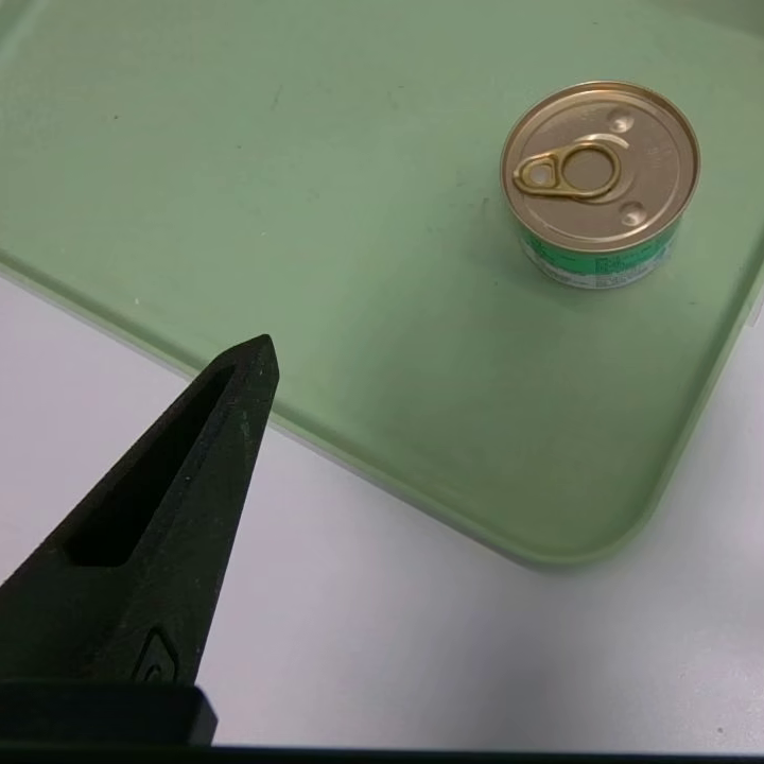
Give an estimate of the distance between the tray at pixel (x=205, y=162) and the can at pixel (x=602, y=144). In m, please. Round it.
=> 0.18 meters
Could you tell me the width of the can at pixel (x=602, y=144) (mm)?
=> 64 millimeters
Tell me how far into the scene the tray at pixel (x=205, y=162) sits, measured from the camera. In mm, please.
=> 302 millimeters
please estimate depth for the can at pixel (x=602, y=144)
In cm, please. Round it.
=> 23 centimeters
